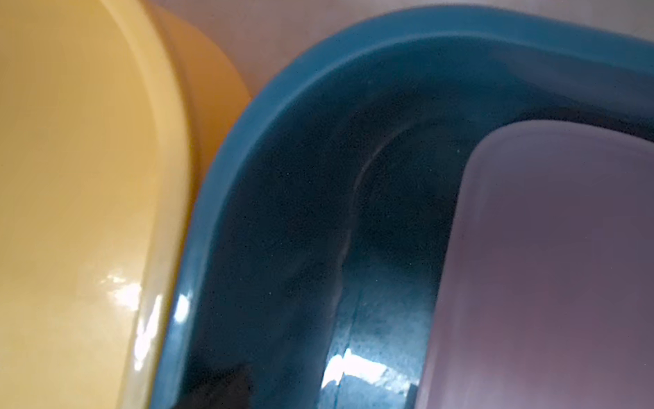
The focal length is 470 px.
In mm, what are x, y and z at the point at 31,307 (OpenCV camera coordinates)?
(-90, 29, 189)

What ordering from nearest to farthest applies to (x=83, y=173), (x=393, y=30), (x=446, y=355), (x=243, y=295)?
1. (x=393, y=30)
2. (x=243, y=295)
3. (x=446, y=355)
4. (x=83, y=173)

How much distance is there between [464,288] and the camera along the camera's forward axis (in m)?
0.135

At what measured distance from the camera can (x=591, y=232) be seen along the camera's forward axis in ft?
0.402

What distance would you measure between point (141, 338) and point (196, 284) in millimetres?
13

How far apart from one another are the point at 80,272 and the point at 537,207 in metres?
0.148

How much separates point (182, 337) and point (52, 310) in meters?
0.109

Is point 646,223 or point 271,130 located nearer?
point 271,130

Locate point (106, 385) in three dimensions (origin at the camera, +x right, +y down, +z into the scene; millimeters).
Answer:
(-66, 53, 186)

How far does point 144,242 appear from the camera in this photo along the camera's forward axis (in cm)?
17.6

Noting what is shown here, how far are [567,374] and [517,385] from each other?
0.59 inches

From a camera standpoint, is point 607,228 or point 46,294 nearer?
point 607,228

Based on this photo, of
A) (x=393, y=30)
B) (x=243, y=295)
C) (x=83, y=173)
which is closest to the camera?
(x=393, y=30)

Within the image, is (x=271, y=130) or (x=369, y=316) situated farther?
(x=369, y=316)

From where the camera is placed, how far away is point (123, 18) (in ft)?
0.333

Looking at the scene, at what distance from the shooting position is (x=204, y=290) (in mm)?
97

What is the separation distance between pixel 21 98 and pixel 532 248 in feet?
0.551

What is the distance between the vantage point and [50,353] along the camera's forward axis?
0.189 meters

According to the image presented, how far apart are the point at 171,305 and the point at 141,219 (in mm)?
84

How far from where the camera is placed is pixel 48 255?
0.185m

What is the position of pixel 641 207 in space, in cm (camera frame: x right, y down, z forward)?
(8.9, 0.2, 11.7)

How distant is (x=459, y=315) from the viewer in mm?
137

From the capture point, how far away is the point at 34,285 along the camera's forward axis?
7.40 inches
